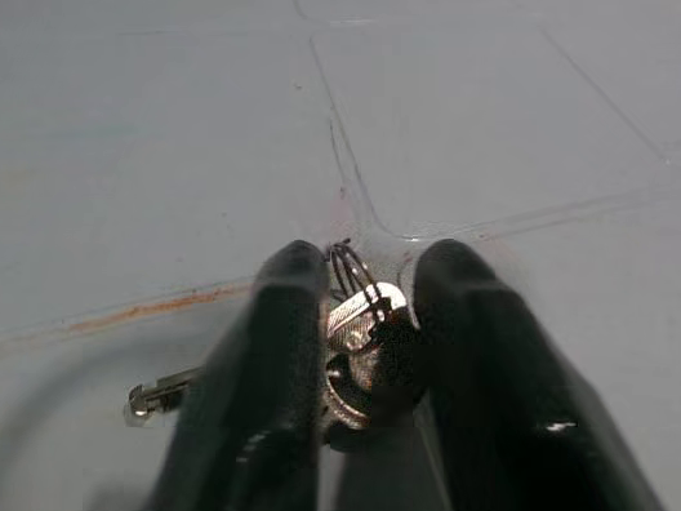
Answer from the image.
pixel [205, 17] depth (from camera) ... 182 millimetres
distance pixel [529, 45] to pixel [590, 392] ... 153 millimetres
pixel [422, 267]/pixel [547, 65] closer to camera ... Pixel [422, 267]
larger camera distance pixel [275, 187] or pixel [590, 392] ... Pixel [275, 187]
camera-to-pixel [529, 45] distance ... 207 millimetres
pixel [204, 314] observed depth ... 105 millimetres
